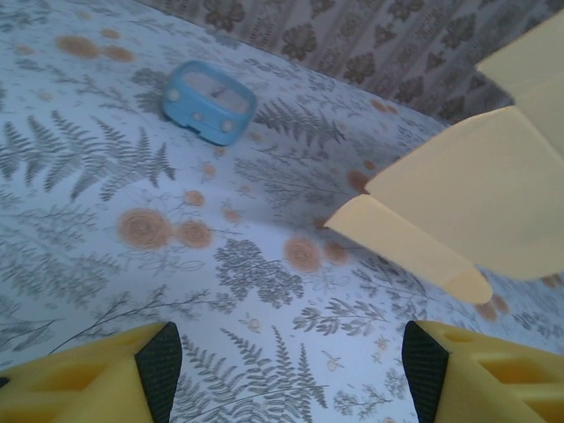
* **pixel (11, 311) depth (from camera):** 20.3 cm
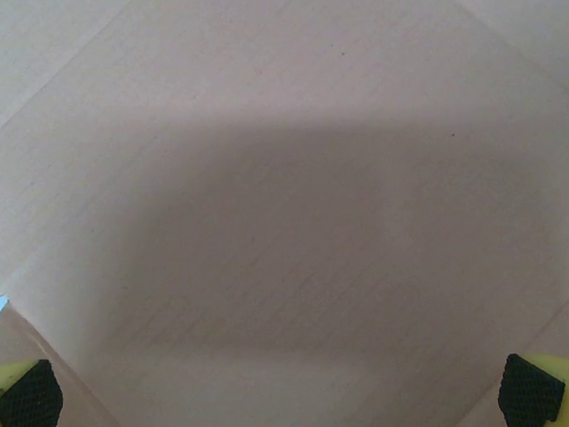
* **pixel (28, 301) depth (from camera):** 12.2 cm
